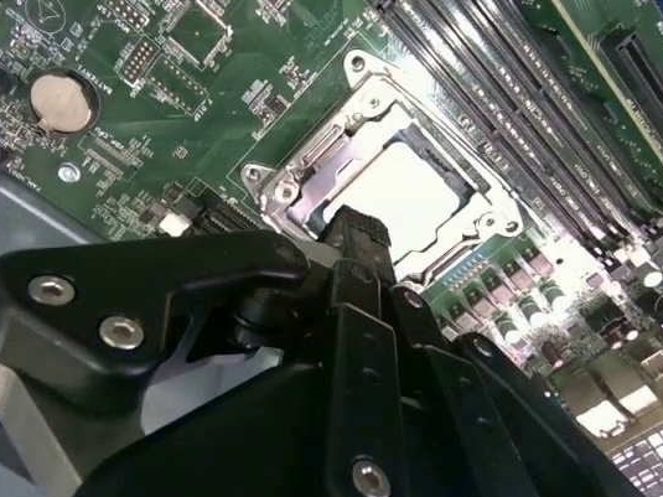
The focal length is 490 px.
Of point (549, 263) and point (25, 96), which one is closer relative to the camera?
point (25, 96)

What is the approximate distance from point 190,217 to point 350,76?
77 mm

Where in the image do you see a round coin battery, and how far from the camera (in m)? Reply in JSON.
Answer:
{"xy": [60, 104], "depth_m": 0.168}

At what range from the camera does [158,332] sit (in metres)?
0.076

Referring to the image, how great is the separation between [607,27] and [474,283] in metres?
0.110

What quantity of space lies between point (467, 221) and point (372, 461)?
0.149m

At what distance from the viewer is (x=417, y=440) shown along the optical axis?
84mm

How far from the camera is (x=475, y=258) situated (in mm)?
218

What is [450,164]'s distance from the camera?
19.1 cm

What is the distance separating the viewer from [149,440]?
64 millimetres

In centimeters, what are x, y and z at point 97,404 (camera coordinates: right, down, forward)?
(-3.4, 2.3, 6.9)

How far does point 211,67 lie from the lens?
0.171m

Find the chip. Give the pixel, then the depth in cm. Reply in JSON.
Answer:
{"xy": [404, 193], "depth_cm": 19.2}

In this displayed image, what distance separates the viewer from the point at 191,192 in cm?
19.4

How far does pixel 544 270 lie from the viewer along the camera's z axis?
22.0 cm

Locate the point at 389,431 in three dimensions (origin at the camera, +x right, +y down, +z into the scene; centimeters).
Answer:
(0.9, 2.8, 7.4)

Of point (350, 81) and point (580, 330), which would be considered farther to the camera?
point (580, 330)

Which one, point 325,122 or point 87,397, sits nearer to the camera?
point 87,397

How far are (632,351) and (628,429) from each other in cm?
3.8
